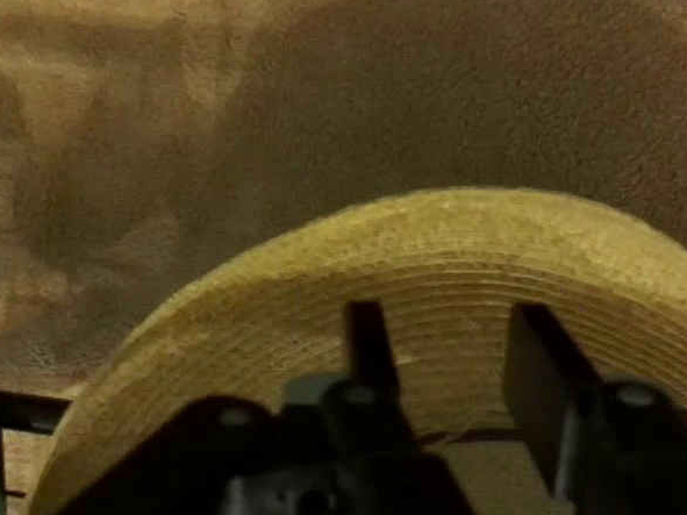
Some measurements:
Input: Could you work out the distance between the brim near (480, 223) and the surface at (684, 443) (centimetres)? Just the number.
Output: 14.9
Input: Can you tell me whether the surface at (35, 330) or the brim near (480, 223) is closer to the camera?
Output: brim near (480, 223)
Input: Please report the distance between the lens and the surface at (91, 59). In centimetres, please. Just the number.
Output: 41.2
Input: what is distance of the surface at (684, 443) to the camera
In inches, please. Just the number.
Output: 4.7
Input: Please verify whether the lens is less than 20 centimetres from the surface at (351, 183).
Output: No.
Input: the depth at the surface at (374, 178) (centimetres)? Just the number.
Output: 42.6
